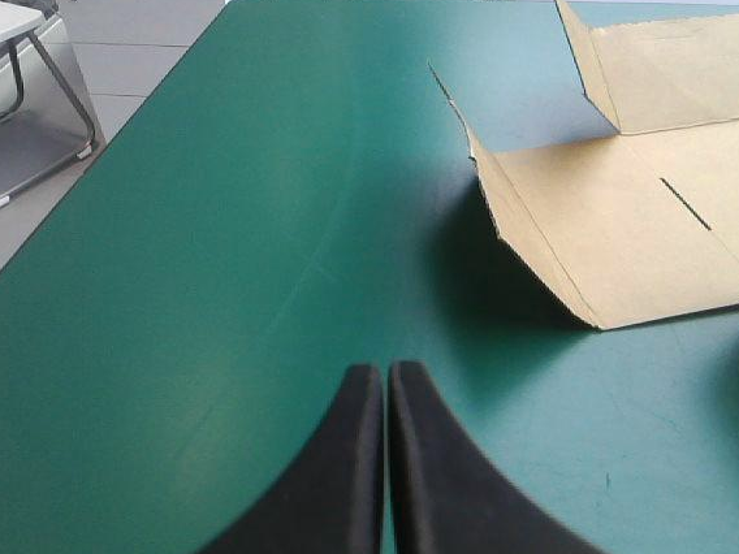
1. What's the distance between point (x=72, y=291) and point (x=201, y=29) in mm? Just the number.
1118
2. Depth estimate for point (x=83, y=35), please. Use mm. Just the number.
1419
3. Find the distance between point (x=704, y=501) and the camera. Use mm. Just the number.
284
